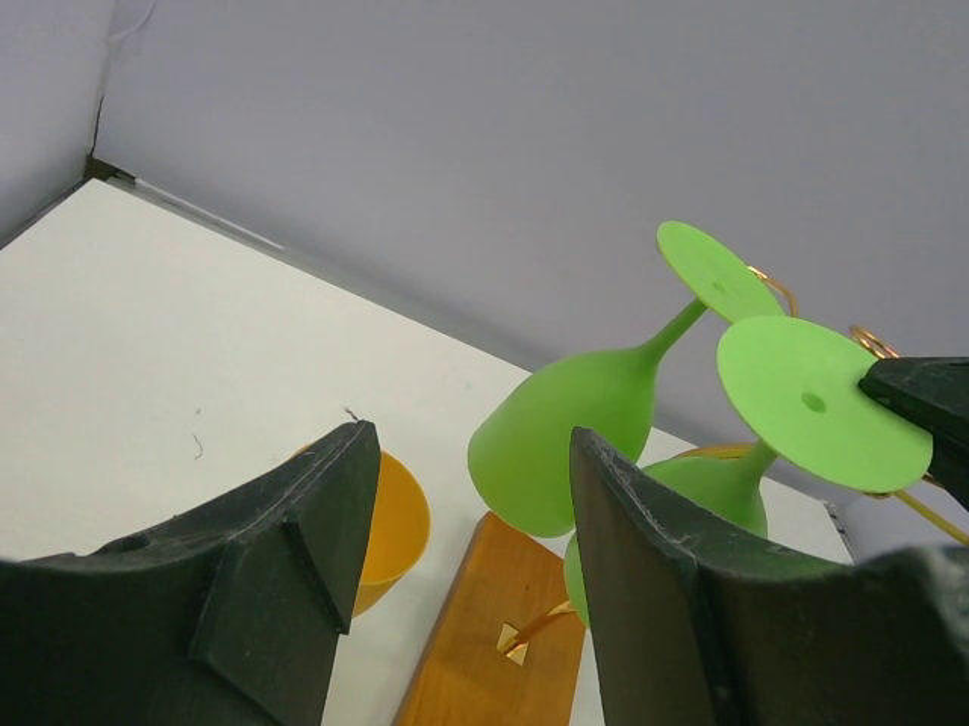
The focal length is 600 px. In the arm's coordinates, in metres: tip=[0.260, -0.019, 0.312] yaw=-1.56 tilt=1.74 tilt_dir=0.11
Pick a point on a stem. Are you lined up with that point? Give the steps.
Stem: pixel (688, 316)
Where the gripper would land if lowered vertically: below the picture
Offset right in the picture ≈ 0.102 m
Offset up in the picture ≈ 0.117 m
Picture right, in the arm's axes = (cos(yaw), sin(yaw)) = (cos(-1.56), sin(-1.56)) = (0.011, -1.000)
Picture up, in the arm's axes = (-sin(yaw), cos(yaw)) = (1.000, 0.011)
Move = offset right × picture right + offset up × picture up = 0.102 × (0.011, -1.000) + 0.117 × (1.000, 0.011) = (0.118, -0.101) m
Target = tip + move = (0.260, -0.019) + (0.118, -0.101) = (0.378, -0.120) m
Distance to move = √(0.118² + (-0.101)²) = 0.155 m
Lined up (within 0.02 m)? 0.155 ≥ 0.02, so no
